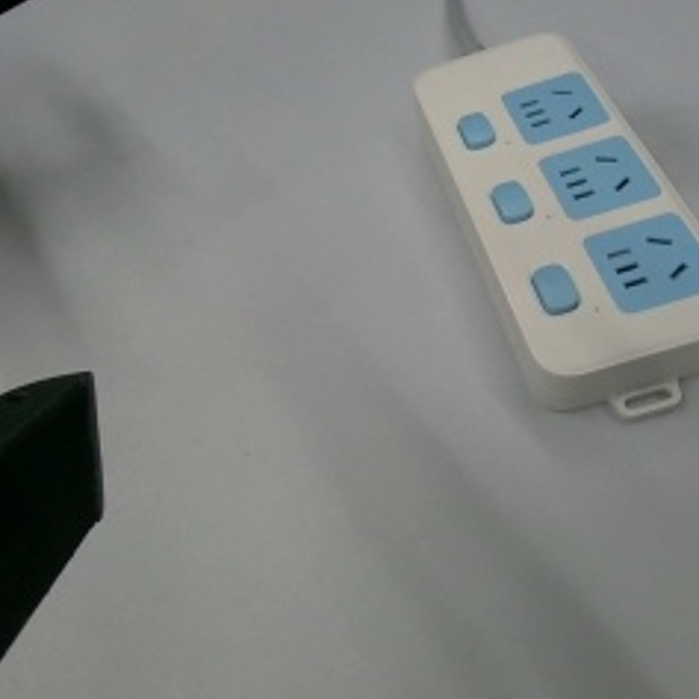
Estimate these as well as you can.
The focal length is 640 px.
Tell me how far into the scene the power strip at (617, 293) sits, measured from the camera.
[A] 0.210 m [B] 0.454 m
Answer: A
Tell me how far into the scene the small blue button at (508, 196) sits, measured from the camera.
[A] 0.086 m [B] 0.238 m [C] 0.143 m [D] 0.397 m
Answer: B
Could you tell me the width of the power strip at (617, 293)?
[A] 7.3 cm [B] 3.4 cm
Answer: A
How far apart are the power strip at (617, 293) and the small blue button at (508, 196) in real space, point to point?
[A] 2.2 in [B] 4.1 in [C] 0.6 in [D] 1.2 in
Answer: A
